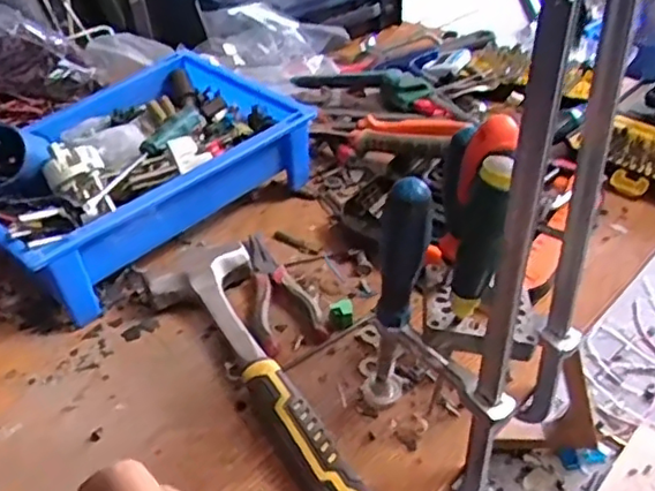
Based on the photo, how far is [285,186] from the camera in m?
0.722

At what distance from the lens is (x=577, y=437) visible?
1193 mm

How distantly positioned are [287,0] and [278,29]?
12.3 cm

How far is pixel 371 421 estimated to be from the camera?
1.640ft

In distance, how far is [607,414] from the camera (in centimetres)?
127.1

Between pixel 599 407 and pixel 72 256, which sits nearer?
pixel 72 256

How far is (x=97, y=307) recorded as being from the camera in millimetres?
595

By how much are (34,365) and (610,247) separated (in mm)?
521

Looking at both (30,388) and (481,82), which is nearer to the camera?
(30,388)

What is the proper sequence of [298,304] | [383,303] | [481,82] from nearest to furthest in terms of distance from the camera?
[383,303] < [298,304] < [481,82]

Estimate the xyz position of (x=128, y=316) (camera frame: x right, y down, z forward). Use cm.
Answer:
(-17.2, 6.2, 60.6)

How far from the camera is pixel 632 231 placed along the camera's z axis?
64.2 centimetres

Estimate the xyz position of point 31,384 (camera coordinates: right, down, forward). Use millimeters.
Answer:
(-230, 108, 548)

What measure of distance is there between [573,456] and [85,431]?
941 mm

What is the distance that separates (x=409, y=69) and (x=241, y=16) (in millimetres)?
228

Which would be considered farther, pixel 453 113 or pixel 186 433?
pixel 453 113

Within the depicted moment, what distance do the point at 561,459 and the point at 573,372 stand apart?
156 mm

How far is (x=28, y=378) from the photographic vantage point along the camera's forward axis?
1.810 feet

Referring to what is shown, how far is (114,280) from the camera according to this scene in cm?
63.2

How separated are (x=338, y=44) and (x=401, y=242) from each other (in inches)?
23.07

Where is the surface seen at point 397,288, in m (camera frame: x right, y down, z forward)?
(0.047, 0.029, 0.456)

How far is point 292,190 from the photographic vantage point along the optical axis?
0.728m

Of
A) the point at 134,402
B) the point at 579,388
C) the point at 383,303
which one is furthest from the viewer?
the point at 579,388
